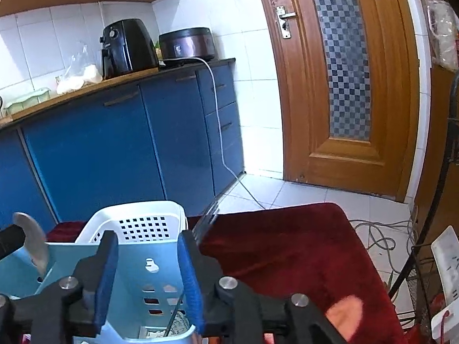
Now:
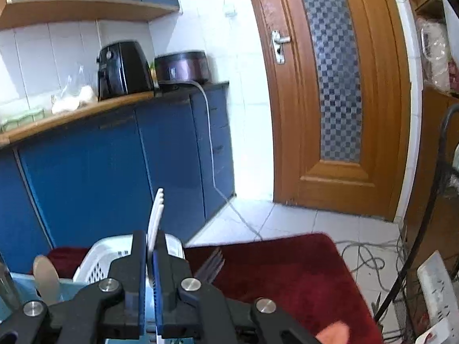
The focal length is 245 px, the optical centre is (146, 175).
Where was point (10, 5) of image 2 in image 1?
out of view
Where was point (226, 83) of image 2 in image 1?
[232, 60]
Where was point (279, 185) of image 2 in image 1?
[289, 162]
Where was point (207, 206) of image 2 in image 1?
[217, 182]
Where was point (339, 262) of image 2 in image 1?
[352, 234]
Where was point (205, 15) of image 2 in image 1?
out of view
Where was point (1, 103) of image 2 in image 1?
[5, 86]
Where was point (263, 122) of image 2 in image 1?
[271, 98]
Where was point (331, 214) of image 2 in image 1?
[341, 192]
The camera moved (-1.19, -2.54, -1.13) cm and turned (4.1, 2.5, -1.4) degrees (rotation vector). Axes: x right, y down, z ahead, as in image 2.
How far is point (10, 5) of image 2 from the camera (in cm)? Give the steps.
In image 1: out of view, so can't triangulate
Estimated depth ≈ 67.9 cm
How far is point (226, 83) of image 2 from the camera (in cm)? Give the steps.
In image 1: (232, 60)
Lens distortion: too large to triangulate
Estimated depth ≈ 135.9 cm
